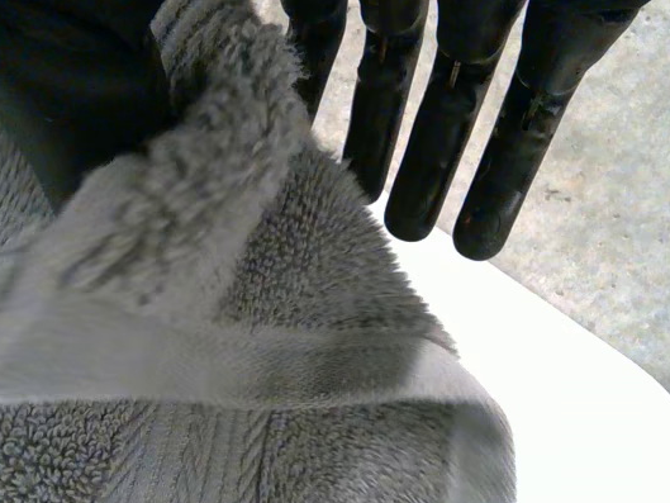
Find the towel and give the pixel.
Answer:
(229, 349)

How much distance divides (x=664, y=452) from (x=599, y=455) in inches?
4.68

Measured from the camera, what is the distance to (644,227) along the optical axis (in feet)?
1.851

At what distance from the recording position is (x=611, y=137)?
55.0 cm

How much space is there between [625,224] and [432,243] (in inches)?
8.48

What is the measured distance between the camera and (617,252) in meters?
0.578

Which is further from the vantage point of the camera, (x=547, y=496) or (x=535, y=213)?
(x=535, y=213)

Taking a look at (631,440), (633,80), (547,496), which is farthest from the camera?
(633,80)

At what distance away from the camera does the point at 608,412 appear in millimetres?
404

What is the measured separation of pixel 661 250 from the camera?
1.853 feet

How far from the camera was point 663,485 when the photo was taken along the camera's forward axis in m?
0.347

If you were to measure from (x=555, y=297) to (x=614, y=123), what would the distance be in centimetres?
20.4

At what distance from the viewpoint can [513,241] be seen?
606 millimetres

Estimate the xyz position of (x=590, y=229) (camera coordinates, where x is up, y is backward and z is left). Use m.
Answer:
(0.024, -0.579, -0.291)

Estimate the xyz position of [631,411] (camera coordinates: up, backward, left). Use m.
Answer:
(-0.141, -0.443, -0.261)

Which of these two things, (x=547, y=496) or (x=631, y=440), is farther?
(x=631, y=440)

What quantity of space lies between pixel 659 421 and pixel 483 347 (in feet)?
0.732

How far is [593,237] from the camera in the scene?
1.906ft
